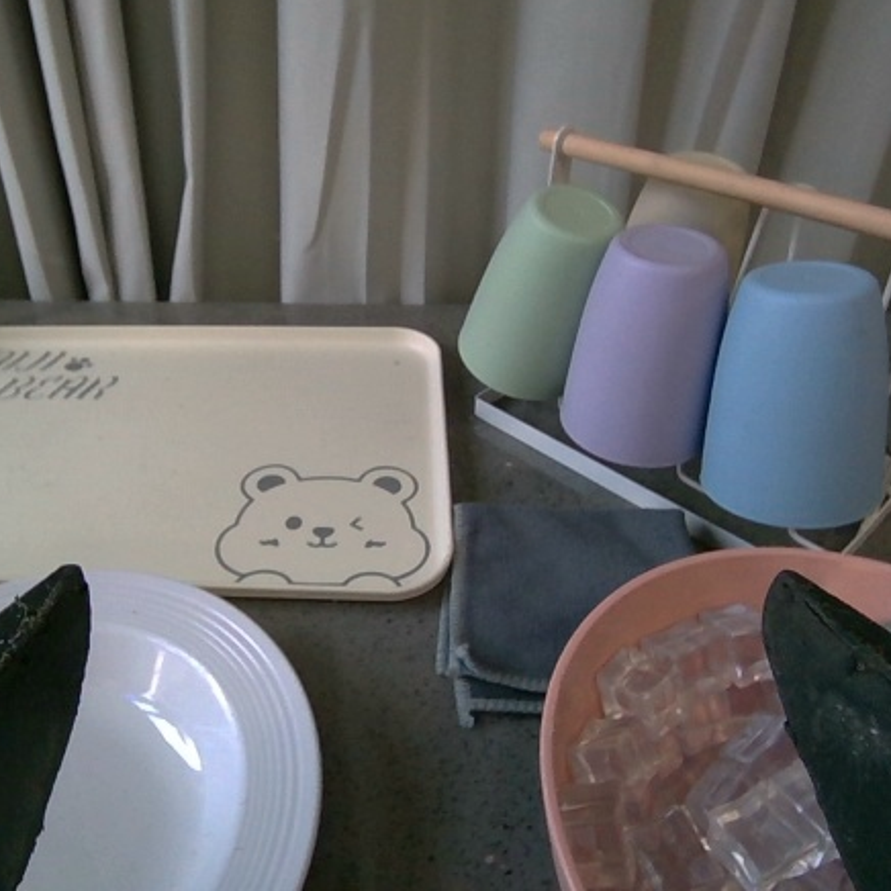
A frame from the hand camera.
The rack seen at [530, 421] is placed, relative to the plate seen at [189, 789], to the right in this shot.
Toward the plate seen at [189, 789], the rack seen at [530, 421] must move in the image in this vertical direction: down.
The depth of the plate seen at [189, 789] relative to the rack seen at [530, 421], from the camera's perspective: closer.
